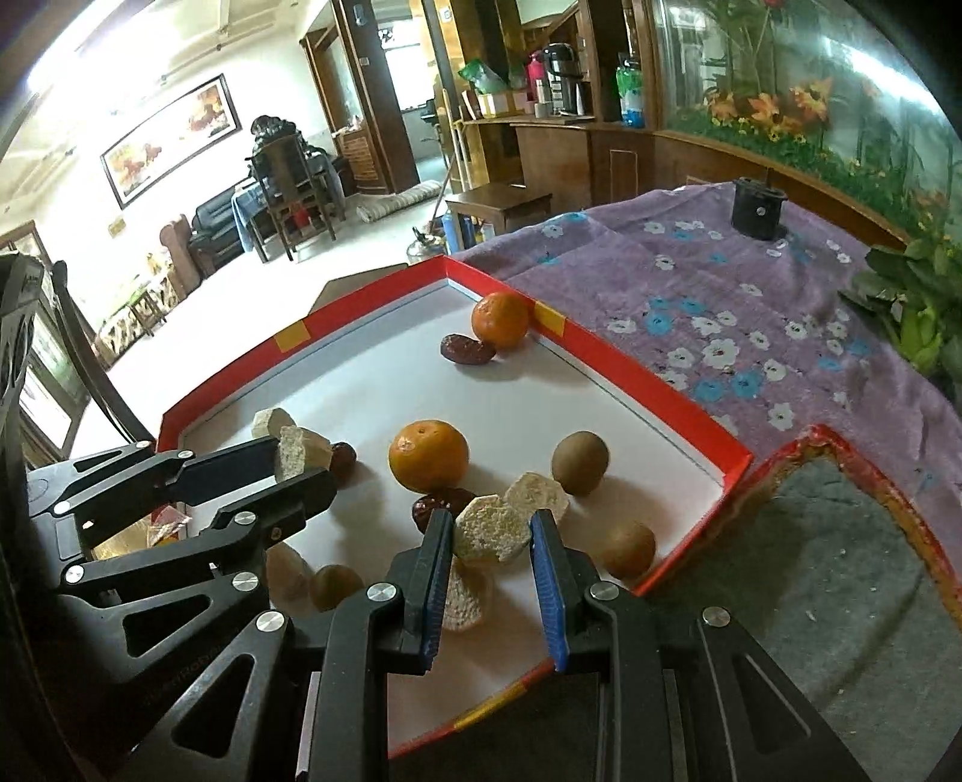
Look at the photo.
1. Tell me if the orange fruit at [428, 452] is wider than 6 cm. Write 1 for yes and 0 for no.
0
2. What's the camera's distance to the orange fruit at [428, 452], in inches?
5.7
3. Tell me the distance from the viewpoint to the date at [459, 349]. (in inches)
8.3
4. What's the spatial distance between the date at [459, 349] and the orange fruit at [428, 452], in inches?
3.4
